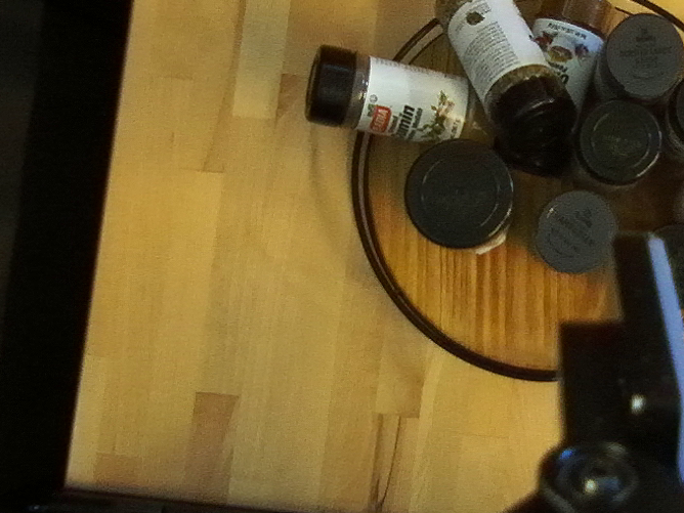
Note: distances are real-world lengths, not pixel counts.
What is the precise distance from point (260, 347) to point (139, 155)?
5.73 inches

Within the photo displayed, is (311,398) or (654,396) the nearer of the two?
(654,396)

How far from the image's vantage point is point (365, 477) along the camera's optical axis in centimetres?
68.6

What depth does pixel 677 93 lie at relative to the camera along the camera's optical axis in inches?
20.70

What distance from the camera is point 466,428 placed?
675 millimetres

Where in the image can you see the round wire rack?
[456, 294]

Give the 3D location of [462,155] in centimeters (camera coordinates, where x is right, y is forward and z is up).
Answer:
(6.0, 52.8, 5.0)

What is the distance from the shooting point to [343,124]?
0.607m

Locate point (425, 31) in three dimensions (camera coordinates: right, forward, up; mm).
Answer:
(51, 652, 138)

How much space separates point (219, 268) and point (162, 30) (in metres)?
0.158

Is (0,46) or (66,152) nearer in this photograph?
(0,46)

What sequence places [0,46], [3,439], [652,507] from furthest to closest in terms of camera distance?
[3,439] → [0,46] → [652,507]

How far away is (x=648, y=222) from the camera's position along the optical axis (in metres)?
0.563

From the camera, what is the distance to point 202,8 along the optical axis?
2.326ft

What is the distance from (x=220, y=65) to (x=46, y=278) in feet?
1.105

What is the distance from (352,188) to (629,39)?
0.208 m

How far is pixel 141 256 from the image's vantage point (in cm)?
71.3

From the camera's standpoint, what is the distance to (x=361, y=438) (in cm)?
68.6
